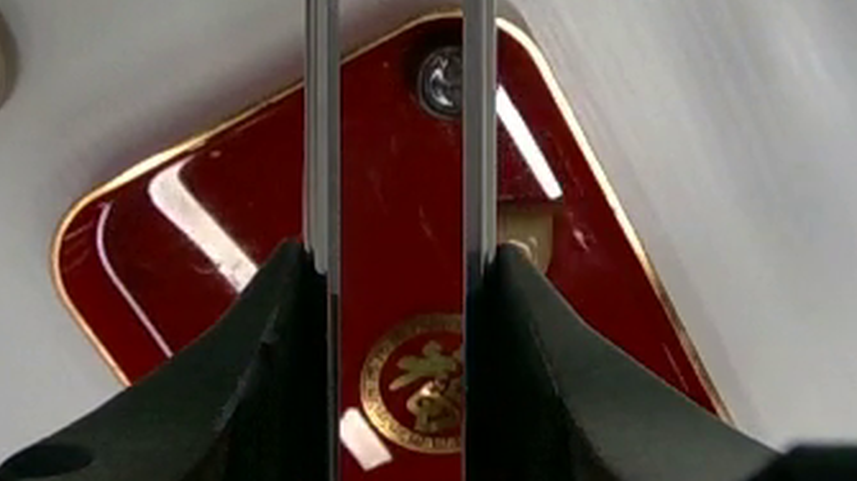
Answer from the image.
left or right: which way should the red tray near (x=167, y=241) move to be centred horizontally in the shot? Right
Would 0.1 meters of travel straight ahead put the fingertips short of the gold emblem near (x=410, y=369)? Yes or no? No
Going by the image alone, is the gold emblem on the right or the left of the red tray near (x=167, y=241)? Right
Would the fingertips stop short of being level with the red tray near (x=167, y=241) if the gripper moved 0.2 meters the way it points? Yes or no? No
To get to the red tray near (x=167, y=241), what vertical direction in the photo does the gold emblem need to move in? Up
